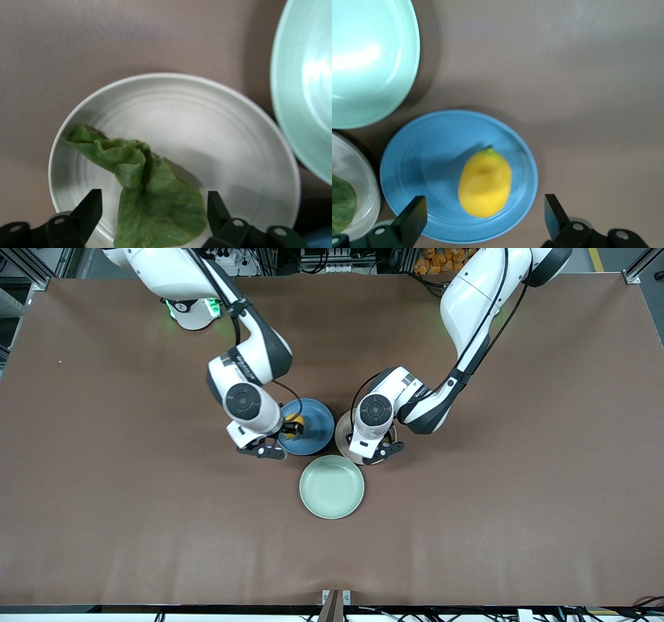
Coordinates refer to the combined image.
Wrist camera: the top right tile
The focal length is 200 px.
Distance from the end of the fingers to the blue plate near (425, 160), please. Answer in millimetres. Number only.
134

